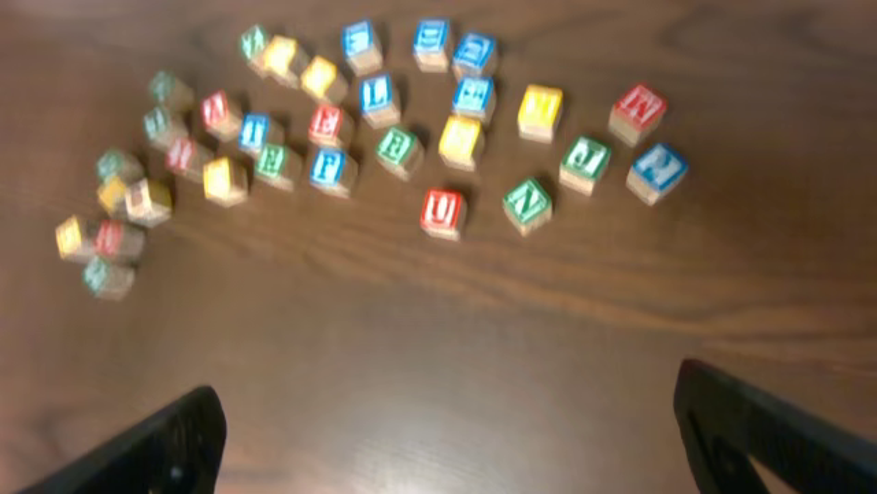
Trimming one side off the image so that the K-sided block @ [585, 159] stays in, which side goes, the right or left?

left

If I poke the K-sided block @ [585, 159] on its right side, will it slide toward the centre of the photo?

yes

